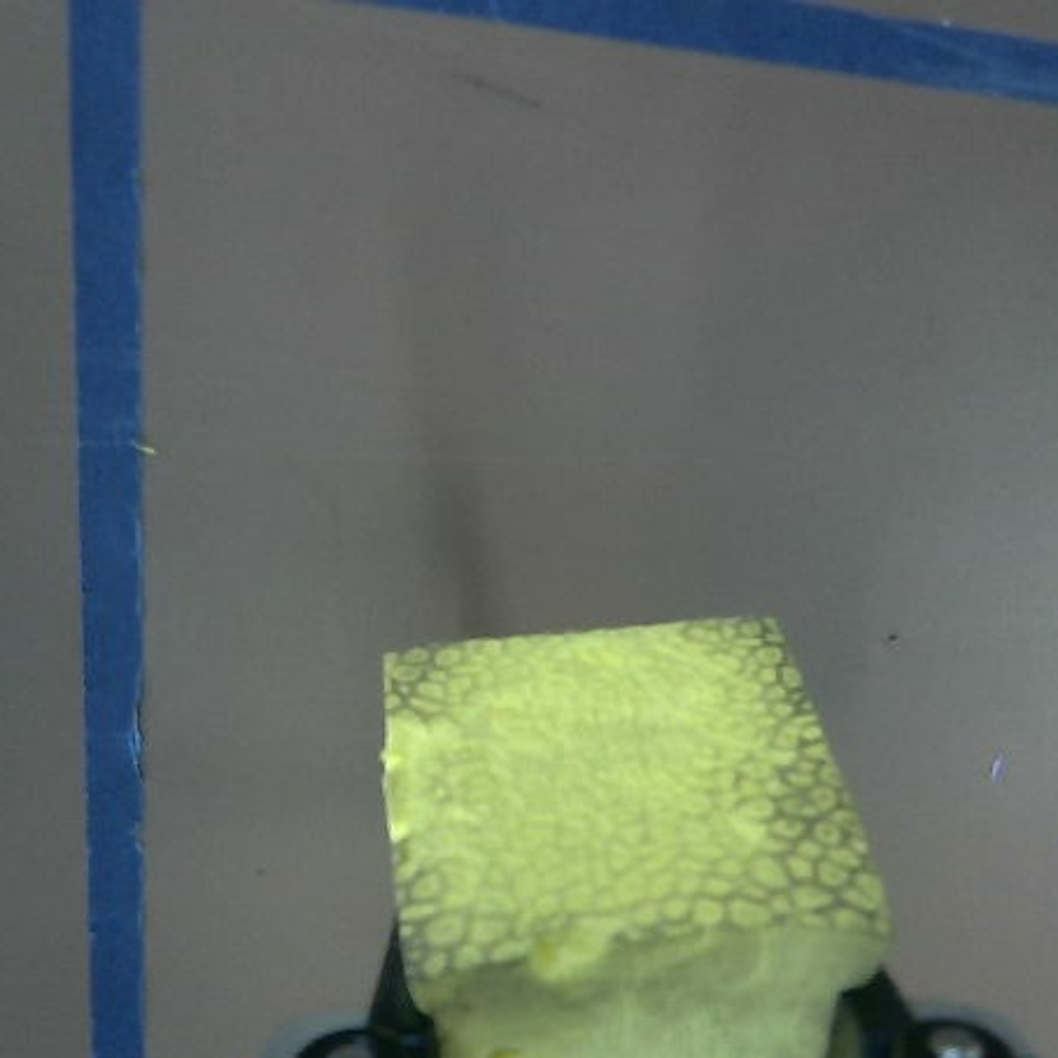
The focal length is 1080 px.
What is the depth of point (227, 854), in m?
0.211
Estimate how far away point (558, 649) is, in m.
0.163
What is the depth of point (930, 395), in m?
0.208
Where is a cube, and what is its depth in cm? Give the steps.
Position in the image: (621, 842)
Edges: (394, 899), (870, 859)
Size in the image = √((870 - 394)² + (899 - 859)²) = 478 px
True size ≈ 5.7 cm
Depth = focal length · true size / size in the image = 1080 · 5.7 / 478 = 12.9 cm
